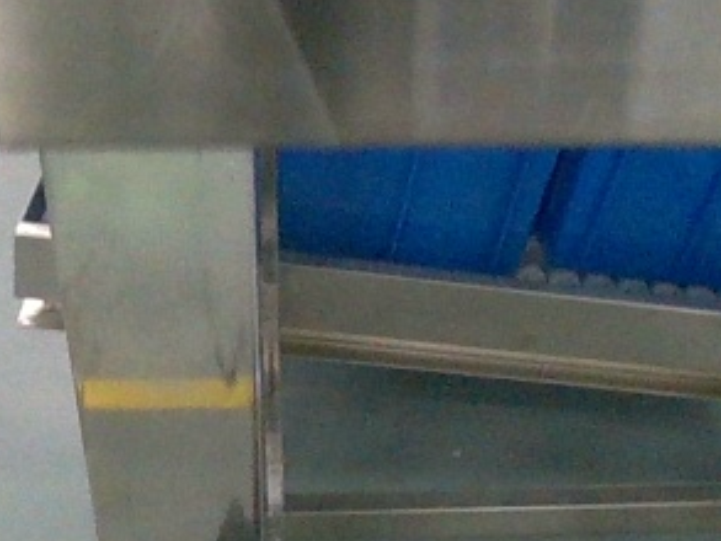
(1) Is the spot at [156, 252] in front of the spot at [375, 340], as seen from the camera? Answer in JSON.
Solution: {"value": true}
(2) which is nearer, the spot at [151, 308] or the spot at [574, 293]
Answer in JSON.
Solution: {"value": "spot at [151, 308]"}
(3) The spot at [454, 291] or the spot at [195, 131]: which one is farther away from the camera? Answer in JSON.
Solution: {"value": "spot at [454, 291]"}
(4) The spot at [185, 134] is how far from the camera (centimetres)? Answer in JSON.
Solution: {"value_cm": 16.1}
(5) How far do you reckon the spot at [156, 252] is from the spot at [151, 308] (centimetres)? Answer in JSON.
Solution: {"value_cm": 1.4}
